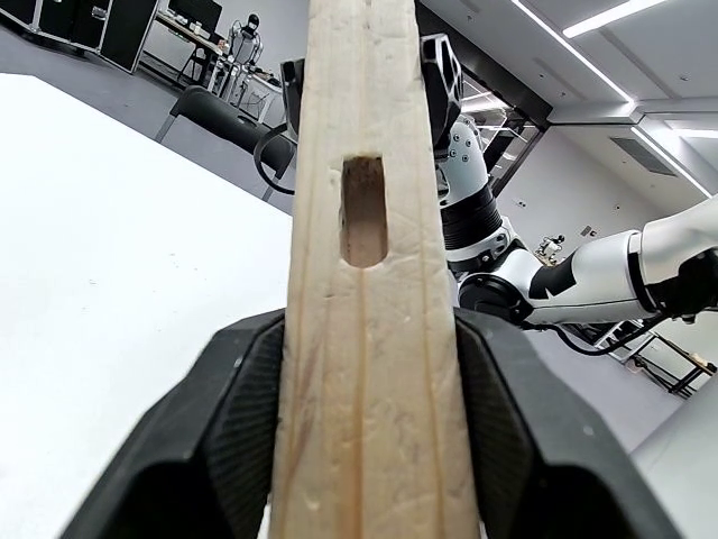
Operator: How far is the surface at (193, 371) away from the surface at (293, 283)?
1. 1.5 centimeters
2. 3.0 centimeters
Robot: 2
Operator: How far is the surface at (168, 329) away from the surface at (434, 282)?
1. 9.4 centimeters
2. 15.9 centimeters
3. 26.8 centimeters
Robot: 3
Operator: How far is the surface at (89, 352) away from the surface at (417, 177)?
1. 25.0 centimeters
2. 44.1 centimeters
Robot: 1
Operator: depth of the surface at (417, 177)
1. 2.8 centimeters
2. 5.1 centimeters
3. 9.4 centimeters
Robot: 3
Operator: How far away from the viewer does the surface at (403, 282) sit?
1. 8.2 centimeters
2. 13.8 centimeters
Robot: 1
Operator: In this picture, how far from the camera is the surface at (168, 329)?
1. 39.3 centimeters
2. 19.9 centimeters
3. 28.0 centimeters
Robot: 3
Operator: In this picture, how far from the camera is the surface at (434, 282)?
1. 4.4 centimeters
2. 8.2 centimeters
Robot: 2
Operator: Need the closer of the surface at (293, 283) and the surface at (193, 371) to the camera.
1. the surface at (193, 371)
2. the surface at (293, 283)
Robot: 1
